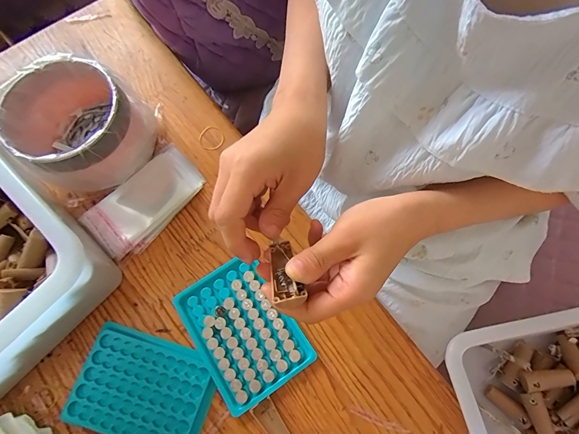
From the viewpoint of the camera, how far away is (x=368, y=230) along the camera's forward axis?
205 mm

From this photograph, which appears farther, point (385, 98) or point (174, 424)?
point (174, 424)

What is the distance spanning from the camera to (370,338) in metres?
0.326

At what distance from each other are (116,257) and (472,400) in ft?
1.269

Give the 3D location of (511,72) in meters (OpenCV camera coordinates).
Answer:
(0.126, -0.082, 0.172)

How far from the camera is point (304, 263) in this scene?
0.207 m

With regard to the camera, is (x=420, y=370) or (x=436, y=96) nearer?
(x=436, y=96)

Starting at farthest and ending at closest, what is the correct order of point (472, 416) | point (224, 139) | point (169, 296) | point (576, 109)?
point (224, 139) → point (169, 296) → point (472, 416) → point (576, 109)

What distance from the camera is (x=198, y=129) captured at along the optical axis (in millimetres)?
413

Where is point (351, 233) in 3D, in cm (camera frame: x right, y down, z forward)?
(4.1, 1.1, 20.7)

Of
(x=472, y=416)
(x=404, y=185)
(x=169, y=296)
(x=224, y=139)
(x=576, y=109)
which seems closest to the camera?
(x=576, y=109)

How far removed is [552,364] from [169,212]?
472 millimetres

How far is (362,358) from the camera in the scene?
32.2 cm

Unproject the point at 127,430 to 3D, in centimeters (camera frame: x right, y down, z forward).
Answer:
(-14.9, 19.9, 31.9)

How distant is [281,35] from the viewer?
44.0 centimetres

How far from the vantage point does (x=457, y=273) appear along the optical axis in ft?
1.067

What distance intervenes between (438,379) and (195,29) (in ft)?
1.566

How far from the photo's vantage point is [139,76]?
0.445 metres

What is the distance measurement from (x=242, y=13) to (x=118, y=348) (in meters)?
0.394

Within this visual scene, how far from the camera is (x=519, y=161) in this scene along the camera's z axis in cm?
19.6

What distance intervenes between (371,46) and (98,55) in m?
0.417

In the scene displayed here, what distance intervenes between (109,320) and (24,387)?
0.306ft

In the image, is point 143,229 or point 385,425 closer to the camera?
point 385,425
